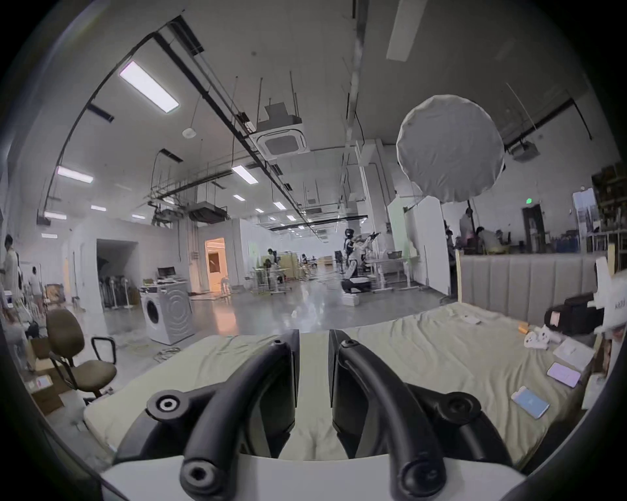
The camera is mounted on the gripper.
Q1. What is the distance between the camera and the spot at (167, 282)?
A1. Roughly 2.09 m.

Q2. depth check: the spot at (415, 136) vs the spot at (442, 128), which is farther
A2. The spot at (415, 136).

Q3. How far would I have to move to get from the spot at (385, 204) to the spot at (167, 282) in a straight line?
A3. Roughly 6.27 m.

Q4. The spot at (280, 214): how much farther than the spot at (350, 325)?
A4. Roughly 5.57 m.

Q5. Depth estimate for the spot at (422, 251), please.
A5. Roughly 3.41 m.

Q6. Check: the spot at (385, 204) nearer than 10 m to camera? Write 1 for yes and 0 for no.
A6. 1

